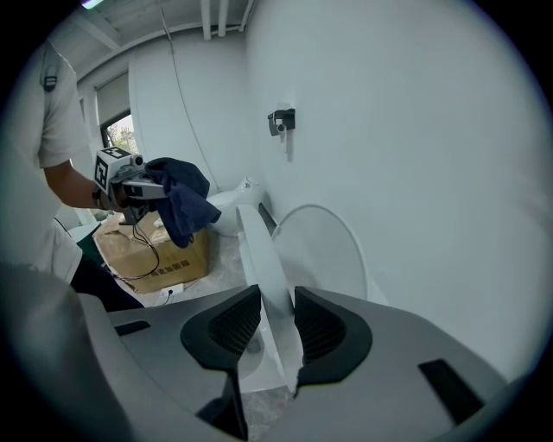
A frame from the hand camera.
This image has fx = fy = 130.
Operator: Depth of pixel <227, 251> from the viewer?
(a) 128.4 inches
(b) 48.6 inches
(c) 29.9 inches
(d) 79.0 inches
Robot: b
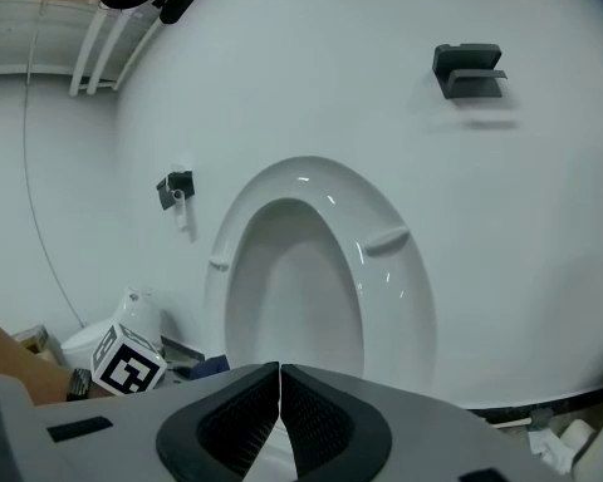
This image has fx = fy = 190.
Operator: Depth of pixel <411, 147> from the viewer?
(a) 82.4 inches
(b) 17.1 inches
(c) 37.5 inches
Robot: b
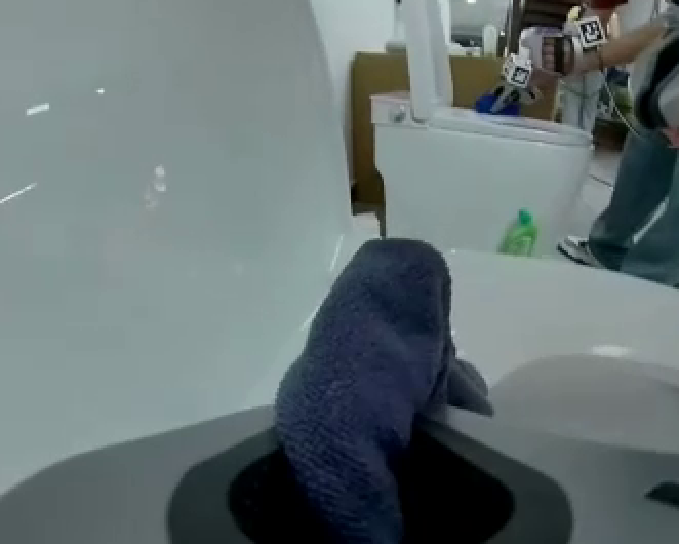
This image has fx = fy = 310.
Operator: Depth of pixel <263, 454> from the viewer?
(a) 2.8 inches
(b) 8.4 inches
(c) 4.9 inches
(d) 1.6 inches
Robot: a
